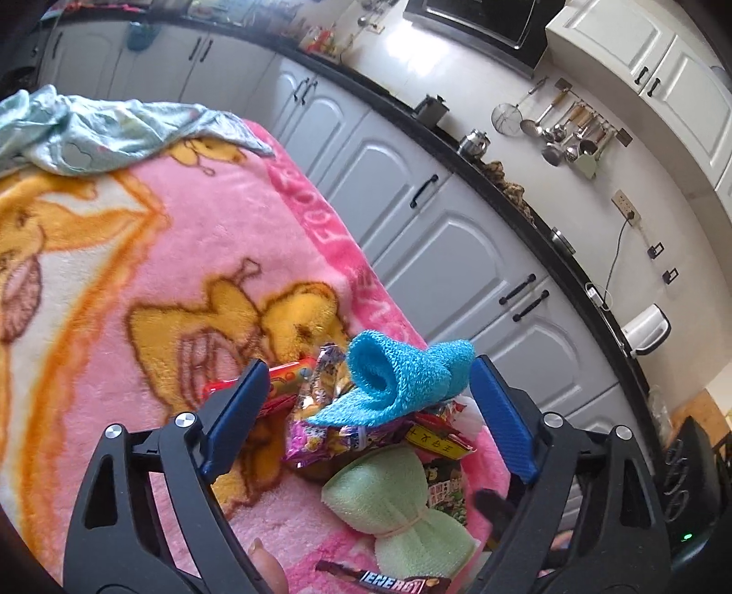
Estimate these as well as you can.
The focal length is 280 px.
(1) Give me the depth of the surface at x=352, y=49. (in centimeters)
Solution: 139.8 centimeters
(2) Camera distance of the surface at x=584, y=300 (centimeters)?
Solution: 56.2 centimeters
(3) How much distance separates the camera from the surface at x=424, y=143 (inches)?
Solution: 29.9 inches
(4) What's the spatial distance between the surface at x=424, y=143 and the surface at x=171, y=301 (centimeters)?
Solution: 80.4 centimeters
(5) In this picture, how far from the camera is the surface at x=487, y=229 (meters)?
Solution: 0.716 meters
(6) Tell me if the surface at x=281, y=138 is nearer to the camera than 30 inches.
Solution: No
